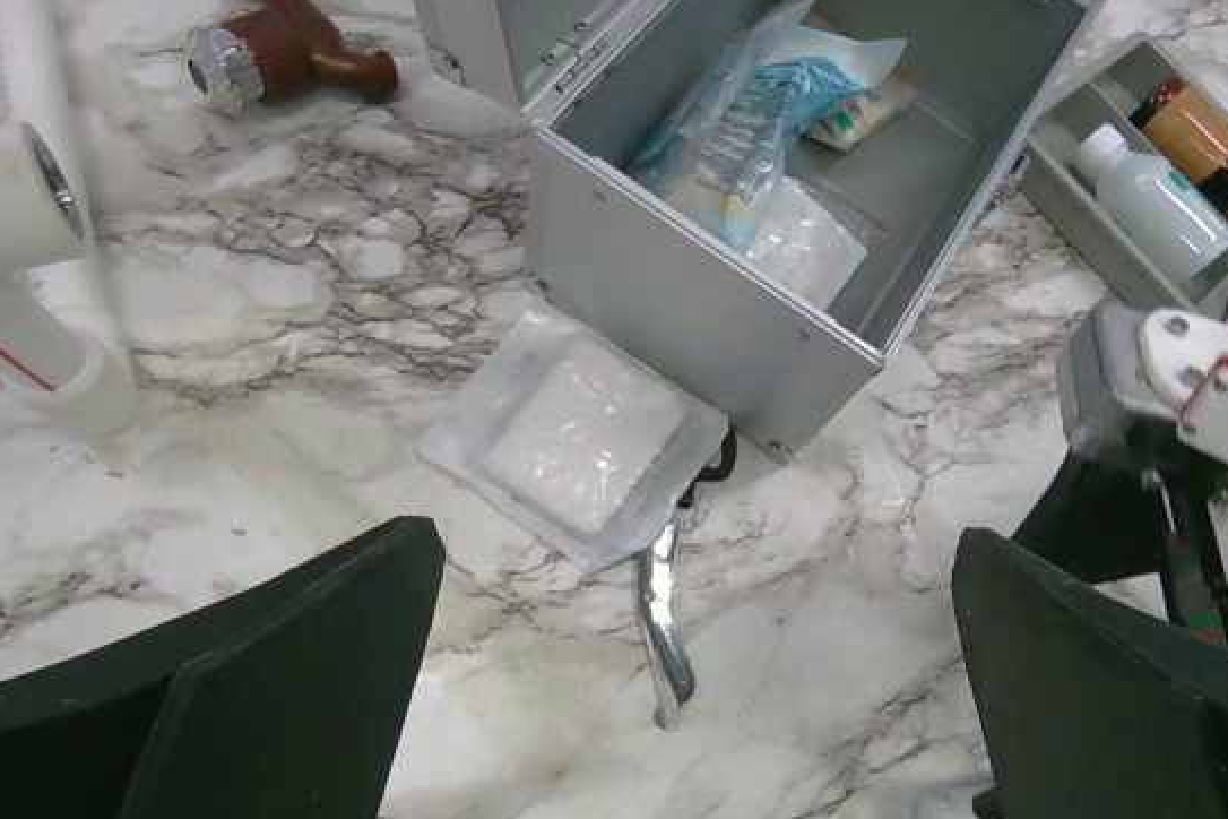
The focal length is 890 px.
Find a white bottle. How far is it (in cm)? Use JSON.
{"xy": [1143, 191], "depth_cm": 49.8}
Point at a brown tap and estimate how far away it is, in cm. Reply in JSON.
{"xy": [283, 48], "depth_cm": 41.0}
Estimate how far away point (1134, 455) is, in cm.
22.6
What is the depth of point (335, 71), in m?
0.424
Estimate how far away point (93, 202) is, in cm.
39.6
